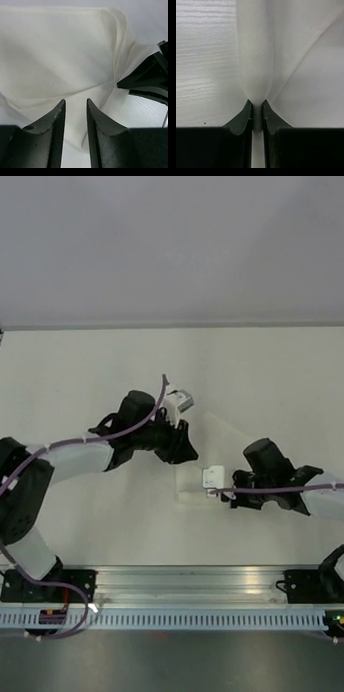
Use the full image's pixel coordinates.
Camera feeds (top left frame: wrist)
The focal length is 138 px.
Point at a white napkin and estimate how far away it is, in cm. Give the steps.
Pixel: (50, 52)
Edges: (68, 142), (71, 7)
Size in pixels = √((71 − 68)² + (142 − 7)²) = 135 px
Physical size ≈ 22.7 cm
Depth = focal length × physical size ÷ size in pixels = 138 × 22.7 ÷ 135 = 23.2 cm
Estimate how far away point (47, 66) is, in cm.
21.0
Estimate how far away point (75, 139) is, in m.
0.22
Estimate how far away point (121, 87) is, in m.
0.24
